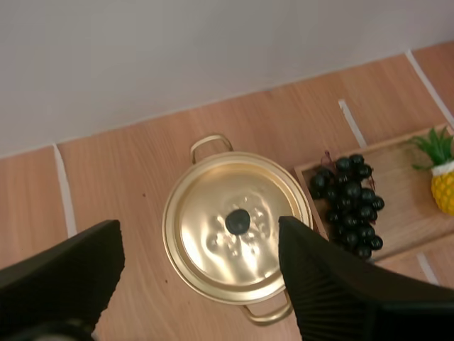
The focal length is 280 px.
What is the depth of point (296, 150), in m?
0.431
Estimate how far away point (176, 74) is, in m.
0.360
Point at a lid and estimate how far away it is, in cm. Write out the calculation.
Pixel: (225, 205)
Endpoints: (203, 294), (264, 158)
Apparent size = sqrt((264 - 203)**2 + (294 - 158)**2) = 149 px
Actual size ~ 16.7 cm
Distance = focal length * actual size / apparent size = 280 * 16.7 / 149 = 31.4 cm
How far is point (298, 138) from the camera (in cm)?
43.8
